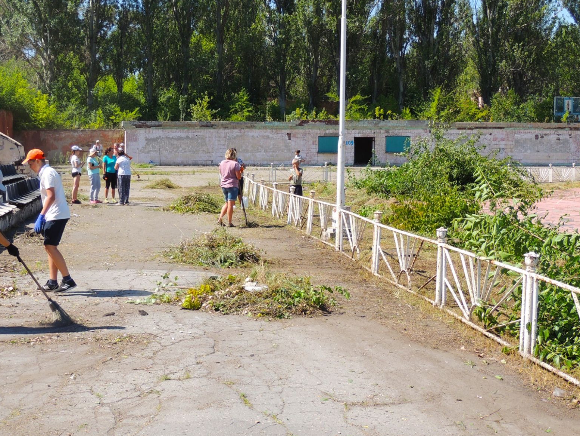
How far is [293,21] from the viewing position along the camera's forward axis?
4285 cm

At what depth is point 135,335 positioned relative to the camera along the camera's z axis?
5852 mm

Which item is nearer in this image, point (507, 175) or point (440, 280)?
point (440, 280)

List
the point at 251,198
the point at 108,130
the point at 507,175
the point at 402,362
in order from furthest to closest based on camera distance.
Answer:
the point at 108,130, the point at 251,198, the point at 507,175, the point at 402,362

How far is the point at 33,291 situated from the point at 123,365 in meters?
2.94

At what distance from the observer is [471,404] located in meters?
4.74

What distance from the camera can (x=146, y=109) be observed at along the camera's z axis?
45.6 m

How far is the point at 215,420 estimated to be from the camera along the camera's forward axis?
4.15 m

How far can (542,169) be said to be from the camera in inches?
1232

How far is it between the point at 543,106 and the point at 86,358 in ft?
152

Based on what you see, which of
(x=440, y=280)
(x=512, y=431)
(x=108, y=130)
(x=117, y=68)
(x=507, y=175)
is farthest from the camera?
(x=117, y=68)

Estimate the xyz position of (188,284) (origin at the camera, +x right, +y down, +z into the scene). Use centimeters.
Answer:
(-127, 83, 804)

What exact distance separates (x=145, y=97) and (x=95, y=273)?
3961 cm

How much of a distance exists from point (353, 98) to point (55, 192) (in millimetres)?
37629

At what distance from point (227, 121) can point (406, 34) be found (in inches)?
595

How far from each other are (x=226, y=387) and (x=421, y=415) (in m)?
1.39

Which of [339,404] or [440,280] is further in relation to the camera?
[440,280]

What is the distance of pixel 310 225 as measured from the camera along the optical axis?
12.9 meters

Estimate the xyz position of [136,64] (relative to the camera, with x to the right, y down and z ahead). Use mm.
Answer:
(-11374, -11294, 46758)

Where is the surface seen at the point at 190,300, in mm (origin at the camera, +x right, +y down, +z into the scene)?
(-1081, 893, 6944)

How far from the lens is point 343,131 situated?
1152 centimetres

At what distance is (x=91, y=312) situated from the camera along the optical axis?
664 cm
